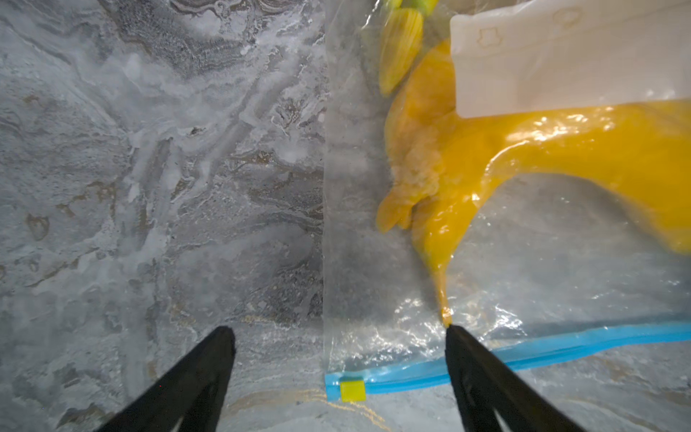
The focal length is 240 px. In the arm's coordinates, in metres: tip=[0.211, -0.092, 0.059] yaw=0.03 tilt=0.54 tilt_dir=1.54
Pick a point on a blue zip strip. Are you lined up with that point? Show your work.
Blue zip strip: at (541, 351)
Spot straight below the gripper: (338, 299)
Offset right in the picture ≈ 0.121 m
Offset up in the picture ≈ -0.030 m
Picture right, in the arm's axes = (cos(yaw), sin(yaw)) = (cos(0.03), sin(0.03)) = (1.000, 0.030)
Picture up, in the arm's axes = (-sin(yaw), cos(yaw)) = (-0.030, 1.000)
Move = offset right * picture right + offset up * picture up = 0.121 * (1.000, 0.030) + (-0.030) * (-0.030, 1.000) = (0.122, -0.026) m
Target = tip + move = (0.211, -0.092) + (0.122, -0.026) = (0.333, -0.118) m
Length of the move = sqrt(0.122^2 + (-0.026)^2) = 0.125 m
Lined up (within 0.02 m)? 0.125 >= 0.02, so no
